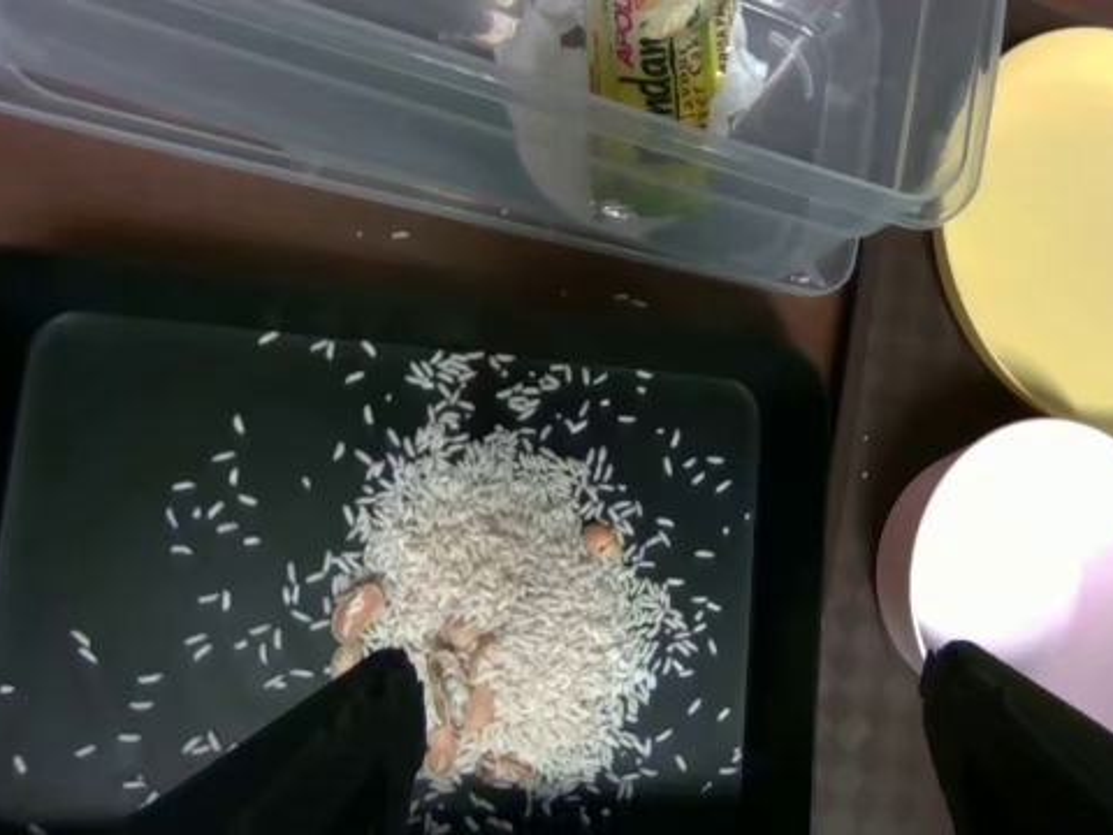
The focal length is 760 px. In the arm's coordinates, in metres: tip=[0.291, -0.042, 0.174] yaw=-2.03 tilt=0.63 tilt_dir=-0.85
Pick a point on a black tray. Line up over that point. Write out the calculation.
Black tray: at (137, 381)
Where the gripper would land: (526, 569)
Offset right in the picture ≈ -0.128 m
Offset up in the picture ≈ 0.062 m
Picture right, in the arm's axes = (cos(yaw), sin(yaw)) = (cos(-2.03), sin(-2.03)) = (-0.443, -0.896)
Picture up, in the arm's axes = (-sin(yaw), cos(yaw)) = (0.896, -0.443)
Move = offset right · picture right + offset up · picture up = -0.128 · (-0.443, -0.896) + 0.062 · (0.896, -0.443) = (0.112, 0.087) m
Target = tip + move = (0.291, -0.042) + (0.112, 0.087) = (0.403, 0.045) m
Distance to move = √(0.112² + 0.087²) = 0.142 m
Lined up before moving (within 0.02 m)? 0.142 ≥ 0.02, so no
